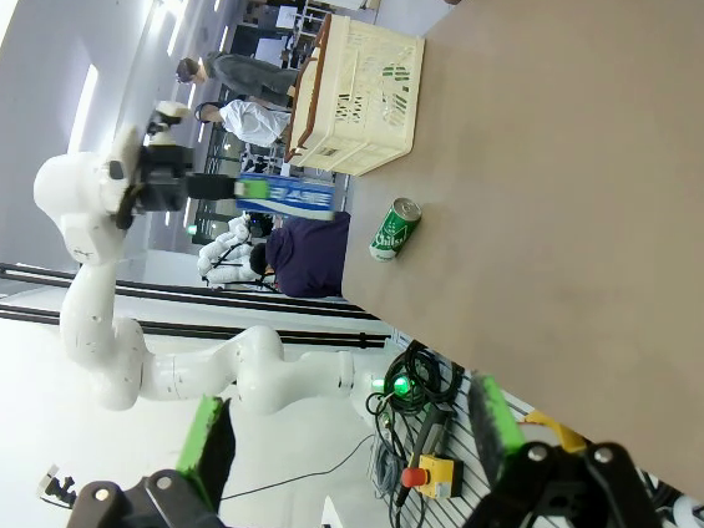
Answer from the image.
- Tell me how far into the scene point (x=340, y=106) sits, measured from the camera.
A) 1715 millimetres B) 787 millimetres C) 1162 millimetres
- B
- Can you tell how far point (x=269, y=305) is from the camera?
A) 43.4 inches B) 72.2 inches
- B
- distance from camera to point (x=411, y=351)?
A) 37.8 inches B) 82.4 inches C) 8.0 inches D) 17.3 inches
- A
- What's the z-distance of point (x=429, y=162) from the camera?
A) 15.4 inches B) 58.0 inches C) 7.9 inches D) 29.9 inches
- D
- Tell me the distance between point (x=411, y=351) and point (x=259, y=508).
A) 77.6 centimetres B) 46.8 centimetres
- A
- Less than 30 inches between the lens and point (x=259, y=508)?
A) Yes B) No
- B
